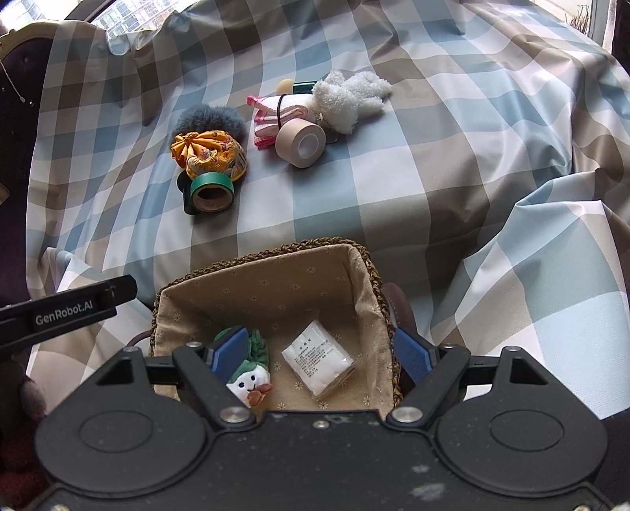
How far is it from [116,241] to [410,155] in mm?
409

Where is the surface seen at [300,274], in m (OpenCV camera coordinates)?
(-0.019, 0.014, 0.274)

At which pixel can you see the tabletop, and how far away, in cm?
(394, 189), 26.1 cm

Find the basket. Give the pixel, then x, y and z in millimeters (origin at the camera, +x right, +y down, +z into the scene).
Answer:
(272, 289), at (-49, 30, 293)

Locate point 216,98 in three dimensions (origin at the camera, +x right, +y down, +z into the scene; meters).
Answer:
(-0.191, -0.293, 0.455)

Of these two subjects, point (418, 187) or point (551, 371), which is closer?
point (551, 371)

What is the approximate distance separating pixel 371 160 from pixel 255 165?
13.5 cm

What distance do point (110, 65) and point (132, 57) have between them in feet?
0.247

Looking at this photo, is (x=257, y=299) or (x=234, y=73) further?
(x=234, y=73)

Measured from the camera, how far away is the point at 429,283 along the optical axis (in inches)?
11.33

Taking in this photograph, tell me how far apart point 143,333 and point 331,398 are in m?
0.209

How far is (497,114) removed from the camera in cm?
26.2

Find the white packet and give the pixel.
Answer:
[317,362]

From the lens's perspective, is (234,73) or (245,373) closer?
(245,373)

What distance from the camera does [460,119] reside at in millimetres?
271

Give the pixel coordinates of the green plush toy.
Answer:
(248, 368)

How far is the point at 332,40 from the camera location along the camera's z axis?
416 millimetres

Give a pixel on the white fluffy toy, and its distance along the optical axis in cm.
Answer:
[347, 96], 27.9 cm

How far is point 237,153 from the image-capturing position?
11.93 inches

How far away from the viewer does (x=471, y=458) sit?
1.68 inches

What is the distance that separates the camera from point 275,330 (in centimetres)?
32.4

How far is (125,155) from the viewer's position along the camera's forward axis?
491 mm
